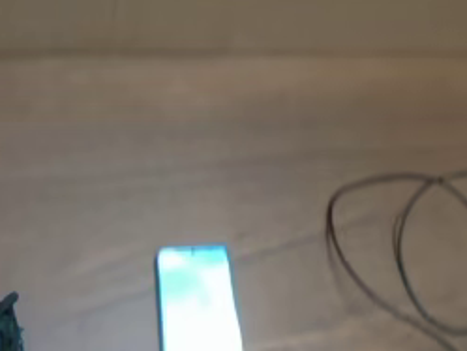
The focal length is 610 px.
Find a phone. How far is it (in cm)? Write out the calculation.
Location: (197, 308)
Edge pixels: (161, 335), (239, 326)
Span in the image = √((239 − 161)² + (335 − 326)²) = 79 px
True span ≈ 7.6 cm
Depth = focal length × true span ÷ span in the image = 610 × 7.6 ÷ 79 = 58.7 cm
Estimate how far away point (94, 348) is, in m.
0.556
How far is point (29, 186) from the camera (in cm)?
61.9
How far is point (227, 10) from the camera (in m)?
0.738
